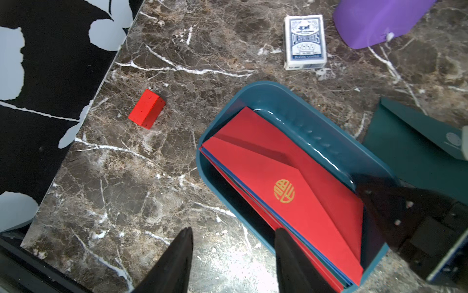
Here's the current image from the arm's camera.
Question: lateral offset of the small red block near (147, 110) from the gripper fingers? Answer in millimetres.
Answer: left 141 millimeters

Question: how much further forward from the jaw tips to the small red block near (147, 110)
Answer in millimetres.
Answer: about 212 millimeters

